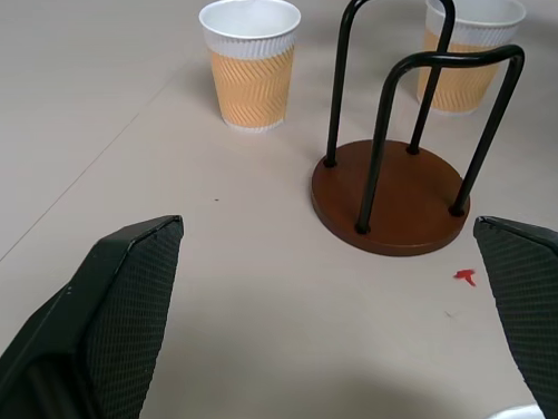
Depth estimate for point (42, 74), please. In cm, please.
Around 41.9 cm.
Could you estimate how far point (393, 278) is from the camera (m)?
Around 0.252 m.
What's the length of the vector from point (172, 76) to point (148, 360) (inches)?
Around 14.6 in.
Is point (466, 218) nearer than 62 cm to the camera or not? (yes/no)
Yes.
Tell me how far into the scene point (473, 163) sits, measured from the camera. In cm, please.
Around 24.4 cm.
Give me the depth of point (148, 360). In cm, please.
Around 8.3 cm.
